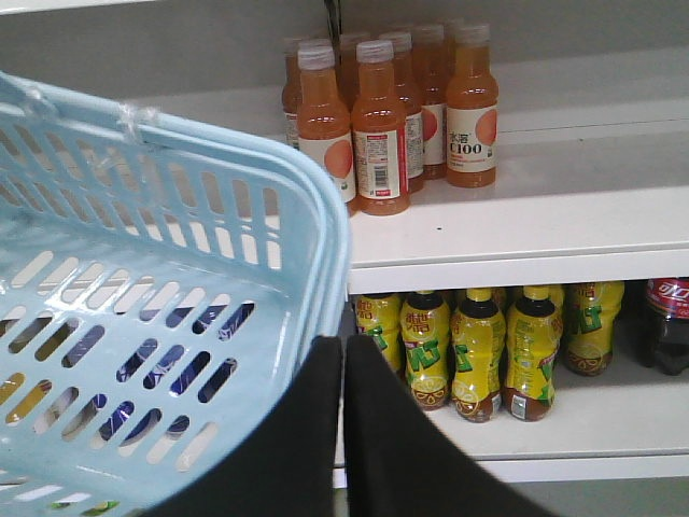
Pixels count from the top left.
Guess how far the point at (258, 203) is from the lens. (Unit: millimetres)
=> 248 millimeters
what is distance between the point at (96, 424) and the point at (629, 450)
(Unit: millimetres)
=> 652 millimeters
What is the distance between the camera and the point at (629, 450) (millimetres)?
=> 670 millimeters
